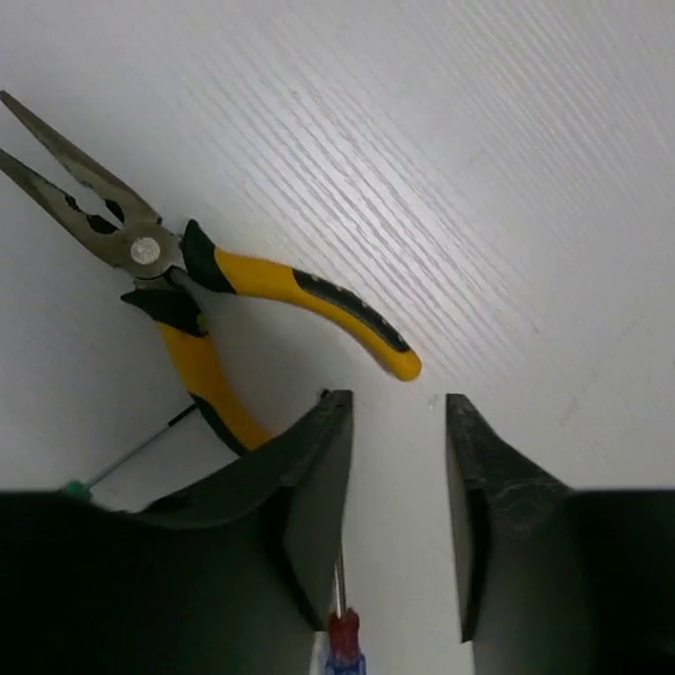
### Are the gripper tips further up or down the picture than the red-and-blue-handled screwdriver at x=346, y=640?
Up

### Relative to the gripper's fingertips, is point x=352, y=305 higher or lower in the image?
Higher

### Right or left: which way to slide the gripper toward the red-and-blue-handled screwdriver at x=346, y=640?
Left

